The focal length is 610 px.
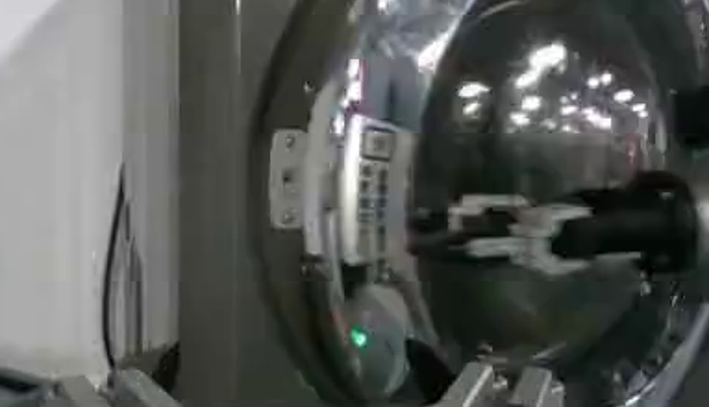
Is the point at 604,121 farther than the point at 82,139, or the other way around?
the point at 82,139

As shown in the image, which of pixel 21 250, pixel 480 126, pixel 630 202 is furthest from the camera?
pixel 21 250

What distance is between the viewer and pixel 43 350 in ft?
3.586

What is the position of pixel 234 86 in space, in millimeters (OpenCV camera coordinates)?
(-100, -97, 498)

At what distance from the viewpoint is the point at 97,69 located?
1.142 metres

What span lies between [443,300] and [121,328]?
717mm

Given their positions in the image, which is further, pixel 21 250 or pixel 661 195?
pixel 21 250

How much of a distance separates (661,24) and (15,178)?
1.033 meters

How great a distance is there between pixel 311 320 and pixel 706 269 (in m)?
0.294

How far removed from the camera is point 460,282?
24.77 inches

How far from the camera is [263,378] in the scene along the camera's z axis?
52.4cm

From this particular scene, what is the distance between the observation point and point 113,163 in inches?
45.53

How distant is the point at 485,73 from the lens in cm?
61.2

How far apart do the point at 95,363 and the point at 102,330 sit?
0.066 metres

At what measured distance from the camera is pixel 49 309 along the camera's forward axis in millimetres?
1098

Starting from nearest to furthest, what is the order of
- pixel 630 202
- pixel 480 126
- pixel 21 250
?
pixel 630 202, pixel 480 126, pixel 21 250

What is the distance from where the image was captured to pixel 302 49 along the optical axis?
51.5 cm

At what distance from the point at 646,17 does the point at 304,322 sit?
444mm

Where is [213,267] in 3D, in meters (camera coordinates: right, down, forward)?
(-0.120, 0.054, 0.507)

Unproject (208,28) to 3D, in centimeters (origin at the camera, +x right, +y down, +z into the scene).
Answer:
(-12.1, -14.3, 49.2)

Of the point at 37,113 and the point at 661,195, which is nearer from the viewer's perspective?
the point at 661,195

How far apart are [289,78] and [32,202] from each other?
0.800 metres

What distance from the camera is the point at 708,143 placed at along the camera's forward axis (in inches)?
18.33
